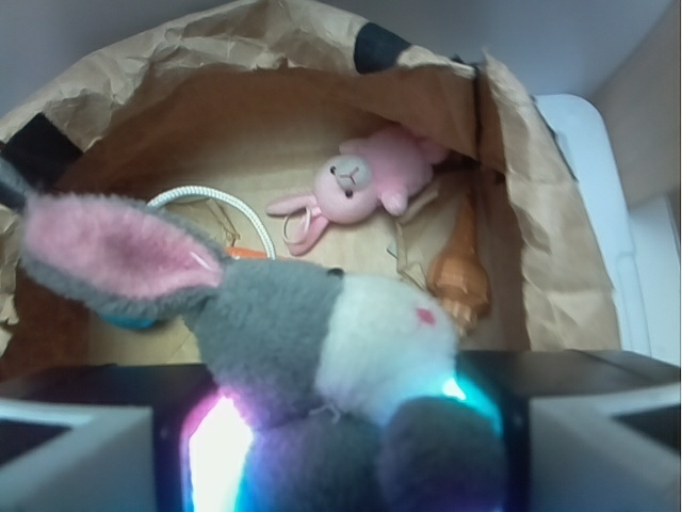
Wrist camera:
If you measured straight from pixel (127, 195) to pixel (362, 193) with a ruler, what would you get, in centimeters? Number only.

14.9

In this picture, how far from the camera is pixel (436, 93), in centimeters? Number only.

13.5

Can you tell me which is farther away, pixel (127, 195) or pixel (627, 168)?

pixel (127, 195)

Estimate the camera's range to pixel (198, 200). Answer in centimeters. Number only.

21.7

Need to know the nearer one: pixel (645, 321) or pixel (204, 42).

pixel (204, 42)

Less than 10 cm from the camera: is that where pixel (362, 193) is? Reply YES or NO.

NO

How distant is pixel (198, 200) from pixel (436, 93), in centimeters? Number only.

14.9

